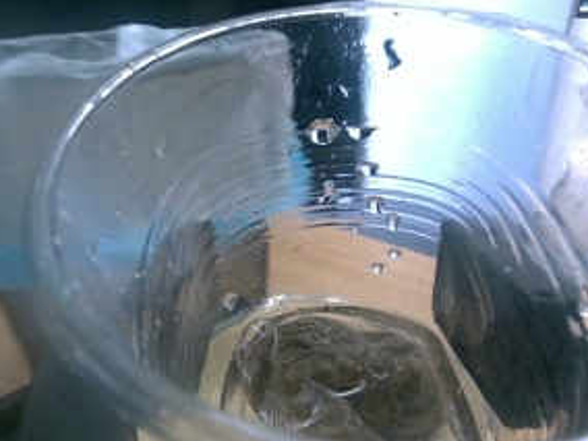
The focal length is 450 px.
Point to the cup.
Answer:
[348, 290]

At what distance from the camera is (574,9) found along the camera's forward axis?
1.501 metres

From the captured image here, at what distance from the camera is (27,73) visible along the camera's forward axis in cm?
18.1

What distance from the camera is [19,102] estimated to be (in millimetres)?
184

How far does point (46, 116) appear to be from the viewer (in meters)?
0.188
